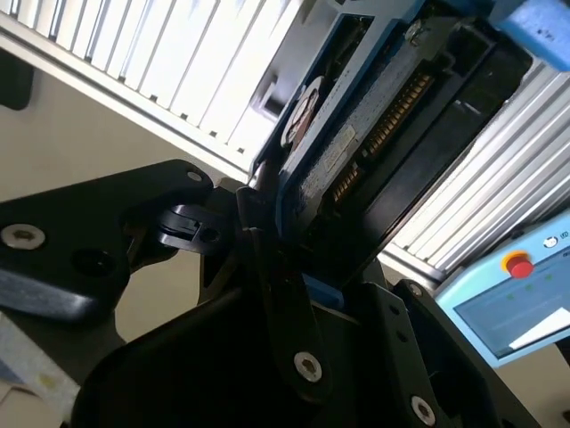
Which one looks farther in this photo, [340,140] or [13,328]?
[340,140]

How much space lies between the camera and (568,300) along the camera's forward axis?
516 mm

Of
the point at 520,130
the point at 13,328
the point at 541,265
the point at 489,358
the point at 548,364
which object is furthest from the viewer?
the point at 548,364

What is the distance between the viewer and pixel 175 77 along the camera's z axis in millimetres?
411

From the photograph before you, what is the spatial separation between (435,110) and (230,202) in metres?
0.068

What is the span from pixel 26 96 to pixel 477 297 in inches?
58.21

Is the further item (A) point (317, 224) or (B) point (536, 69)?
(B) point (536, 69)

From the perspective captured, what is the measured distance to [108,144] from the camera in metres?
1.322

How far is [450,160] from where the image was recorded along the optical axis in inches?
3.64

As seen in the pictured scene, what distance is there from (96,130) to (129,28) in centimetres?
105.4

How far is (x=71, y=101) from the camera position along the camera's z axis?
1.245m

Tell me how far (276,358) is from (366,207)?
57 millimetres

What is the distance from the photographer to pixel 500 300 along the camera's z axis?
0.514 m

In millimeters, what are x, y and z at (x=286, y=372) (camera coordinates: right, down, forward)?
(1, 29, 64)

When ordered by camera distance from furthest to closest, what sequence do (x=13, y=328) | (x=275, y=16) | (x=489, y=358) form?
1. (x=489, y=358)
2. (x=275, y=16)
3. (x=13, y=328)

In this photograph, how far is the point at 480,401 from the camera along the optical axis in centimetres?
8.5

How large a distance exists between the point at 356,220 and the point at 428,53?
5.0 cm

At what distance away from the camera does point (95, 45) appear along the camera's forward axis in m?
0.396

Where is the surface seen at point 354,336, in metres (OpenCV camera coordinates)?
(0.019, 0.033, 0.093)

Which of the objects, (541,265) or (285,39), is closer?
(285,39)

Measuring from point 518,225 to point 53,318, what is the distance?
0.566 m

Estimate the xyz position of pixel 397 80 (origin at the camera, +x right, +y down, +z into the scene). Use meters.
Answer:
(0.032, -0.037, 0.099)

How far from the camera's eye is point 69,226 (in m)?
0.072
